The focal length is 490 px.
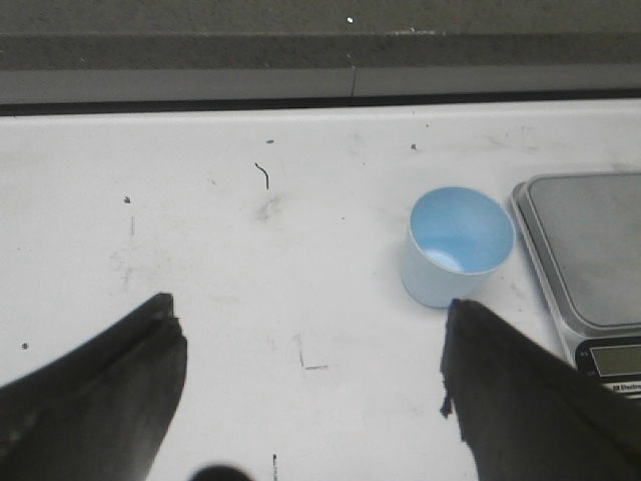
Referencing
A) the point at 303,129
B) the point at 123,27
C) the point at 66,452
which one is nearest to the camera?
the point at 66,452

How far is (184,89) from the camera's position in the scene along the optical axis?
1.643 feet

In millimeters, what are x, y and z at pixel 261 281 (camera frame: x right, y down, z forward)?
(-50, 53, 410)

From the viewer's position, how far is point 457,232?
1.344 ft

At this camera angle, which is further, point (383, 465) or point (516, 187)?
point (516, 187)

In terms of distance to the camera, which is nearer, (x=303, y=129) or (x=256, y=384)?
(x=256, y=384)

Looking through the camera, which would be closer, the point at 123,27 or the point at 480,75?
the point at 123,27

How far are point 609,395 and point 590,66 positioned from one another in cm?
53.7

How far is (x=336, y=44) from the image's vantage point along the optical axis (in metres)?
0.458

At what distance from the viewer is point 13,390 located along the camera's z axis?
0.070 meters

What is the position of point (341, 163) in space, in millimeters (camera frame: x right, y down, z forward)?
(20, -54, 486)

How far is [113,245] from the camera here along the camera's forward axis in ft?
1.386

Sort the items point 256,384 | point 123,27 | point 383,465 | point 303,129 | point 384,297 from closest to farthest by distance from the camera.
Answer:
point 383,465 → point 256,384 → point 384,297 → point 123,27 → point 303,129

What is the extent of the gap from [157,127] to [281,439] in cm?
32.4

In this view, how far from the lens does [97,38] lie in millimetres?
435

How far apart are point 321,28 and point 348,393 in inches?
12.44

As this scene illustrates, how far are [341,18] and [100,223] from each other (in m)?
0.287

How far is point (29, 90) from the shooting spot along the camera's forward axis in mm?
484

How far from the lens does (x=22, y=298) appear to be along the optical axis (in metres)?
0.392

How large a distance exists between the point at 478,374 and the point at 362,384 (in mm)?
286

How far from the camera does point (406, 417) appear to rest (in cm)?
35.5

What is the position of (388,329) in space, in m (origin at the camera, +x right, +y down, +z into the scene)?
(0.053, 0.089, 0.393)
